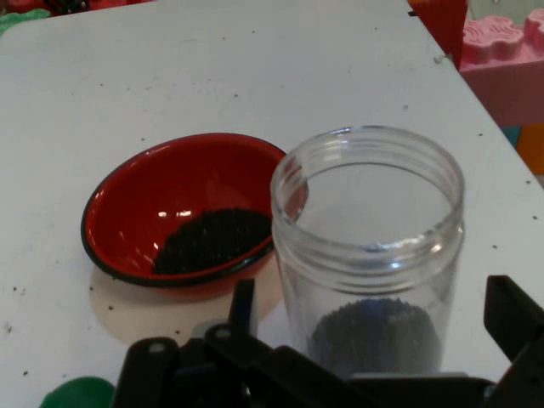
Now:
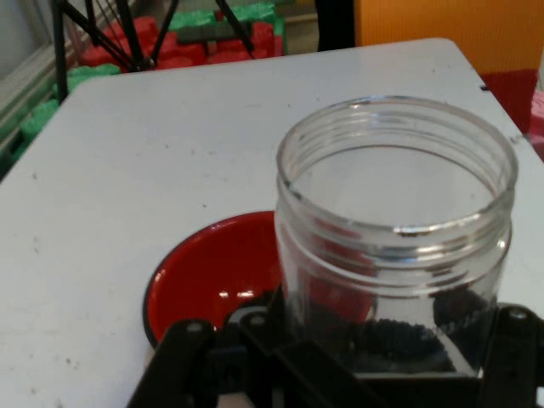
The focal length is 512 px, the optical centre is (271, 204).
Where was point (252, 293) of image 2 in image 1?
[191, 213]
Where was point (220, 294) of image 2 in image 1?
[159, 214]
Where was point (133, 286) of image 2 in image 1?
[75, 218]
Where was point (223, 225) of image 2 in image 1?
[157, 150]
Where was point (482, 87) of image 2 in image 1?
[410, 13]
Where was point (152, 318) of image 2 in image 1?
[91, 236]
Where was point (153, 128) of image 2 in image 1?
[87, 68]
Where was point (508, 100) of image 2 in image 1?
[441, 30]
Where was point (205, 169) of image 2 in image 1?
[142, 105]
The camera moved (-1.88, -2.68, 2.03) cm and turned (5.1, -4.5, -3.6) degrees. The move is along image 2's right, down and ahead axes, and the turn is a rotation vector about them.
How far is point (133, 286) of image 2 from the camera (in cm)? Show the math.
Same point in image 1: (75, 218)
Lens distortion: small
Without the rotation = (75, 218) rotated by (-5.1, 4.5, 3.6) degrees = (117, 252)
Shift in y = 252 - 286 = -34 px
Pixels from centre = 252 - 204 = 48 px
Depth = (focal length × move down - pixels from centre × move ahead) / shift = (512 × (-2.68) - 48 × 2.03) / (-34) = (-1372.16 - 97.44) / (-34) = -1469.6 / (-34) = 43.2 cm
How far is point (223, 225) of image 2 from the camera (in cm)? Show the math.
Same point in image 1: (157, 150)
Lens distortion: small
Without the rotation = (157, 150) rotated by (-5.1, 4.5, 3.6) degrees = (201, 191)
Shift in y = 191 - 225 = -34 px
Pixels from centre = 191 - 204 = -13 px
Depth = (focal length × move down - pixels from centre × move ahead) / shift = (512 × (-2.68) - (-13) × 2.03) / (-34) = (-1372.16 - (-26.39)) / (-34) = -1345.77 / (-34) = 39.6 cm
